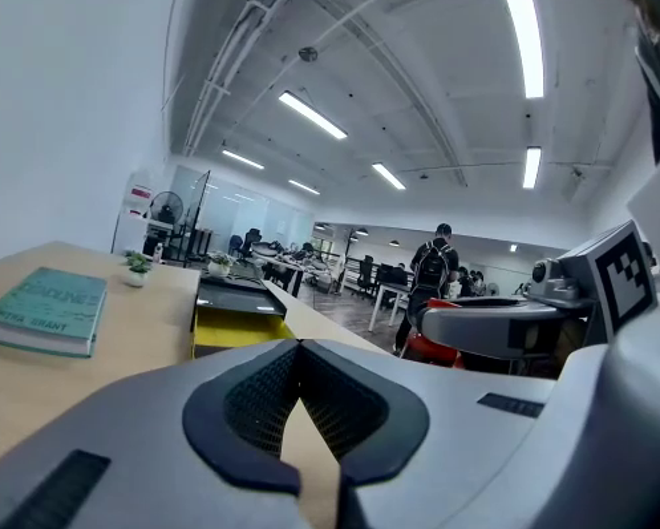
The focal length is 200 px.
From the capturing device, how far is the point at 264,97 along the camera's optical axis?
3052 mm

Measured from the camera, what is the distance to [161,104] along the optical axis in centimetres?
133.9

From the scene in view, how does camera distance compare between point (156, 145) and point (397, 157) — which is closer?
point (156, 145)

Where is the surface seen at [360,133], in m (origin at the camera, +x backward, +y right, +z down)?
(-3.864, 0.751, -2.842)

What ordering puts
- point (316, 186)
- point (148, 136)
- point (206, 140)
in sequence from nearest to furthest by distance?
1. point (148, 136)
2. point (206, 140)
3. point (316, 186)

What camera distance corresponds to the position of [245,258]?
204.10 inches

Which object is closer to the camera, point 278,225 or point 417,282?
point 417,282

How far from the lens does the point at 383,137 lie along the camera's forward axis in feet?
12.622

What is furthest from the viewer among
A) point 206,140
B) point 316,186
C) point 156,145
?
point 316,186

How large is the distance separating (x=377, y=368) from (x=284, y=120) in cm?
508.9

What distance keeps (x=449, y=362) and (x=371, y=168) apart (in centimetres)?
597.3

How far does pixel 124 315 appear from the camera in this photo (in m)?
0.283

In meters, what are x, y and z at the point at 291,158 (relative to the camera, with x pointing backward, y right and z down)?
(-5.293, -1.081, -3.105)

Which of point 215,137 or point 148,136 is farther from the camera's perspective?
point 215,137

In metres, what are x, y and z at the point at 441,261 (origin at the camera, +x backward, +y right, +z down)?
(-2.182, 1.264, -0.015)

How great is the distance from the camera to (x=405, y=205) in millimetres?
5491

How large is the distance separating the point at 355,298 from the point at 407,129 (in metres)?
4.189

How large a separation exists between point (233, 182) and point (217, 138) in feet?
4.556

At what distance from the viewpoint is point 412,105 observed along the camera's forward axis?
2508 mm

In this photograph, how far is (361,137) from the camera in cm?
401.7

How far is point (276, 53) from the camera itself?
6.420ft

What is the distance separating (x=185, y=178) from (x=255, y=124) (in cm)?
245.1

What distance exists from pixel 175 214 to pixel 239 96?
3319 millimetres
